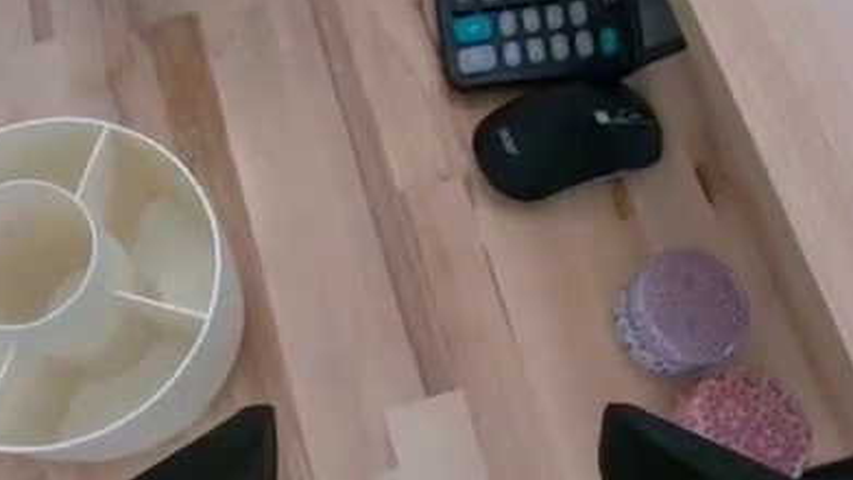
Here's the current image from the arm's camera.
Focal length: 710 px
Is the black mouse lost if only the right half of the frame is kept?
No
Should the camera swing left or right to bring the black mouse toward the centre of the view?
Right
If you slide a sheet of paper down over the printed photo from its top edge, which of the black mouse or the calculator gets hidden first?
The calculator
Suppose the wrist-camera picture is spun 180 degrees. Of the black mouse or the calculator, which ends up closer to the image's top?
The black mouse
